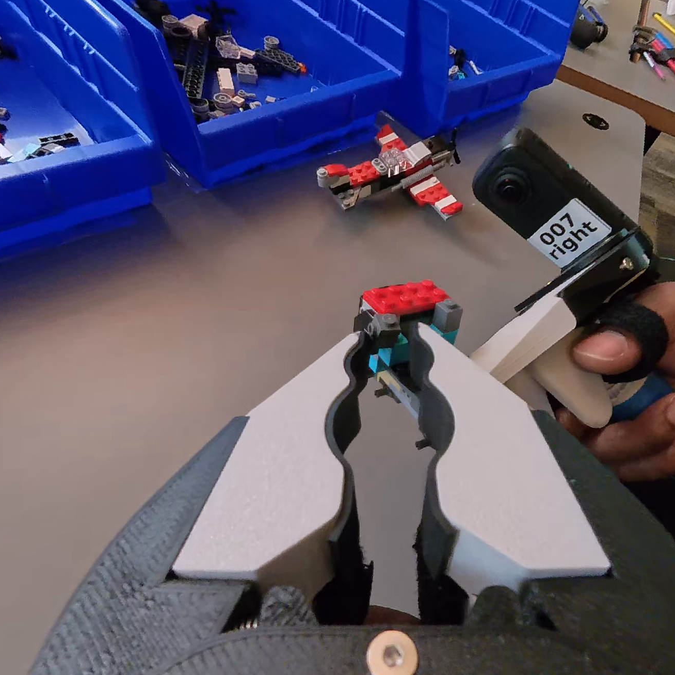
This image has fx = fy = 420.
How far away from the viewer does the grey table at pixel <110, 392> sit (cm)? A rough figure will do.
24 cm
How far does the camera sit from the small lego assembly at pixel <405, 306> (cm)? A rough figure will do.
15 cm
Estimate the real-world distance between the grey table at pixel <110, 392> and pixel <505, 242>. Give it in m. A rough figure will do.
0.31 m
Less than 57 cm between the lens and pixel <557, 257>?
Yes
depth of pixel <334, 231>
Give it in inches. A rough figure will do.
13 in
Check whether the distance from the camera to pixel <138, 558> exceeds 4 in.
No
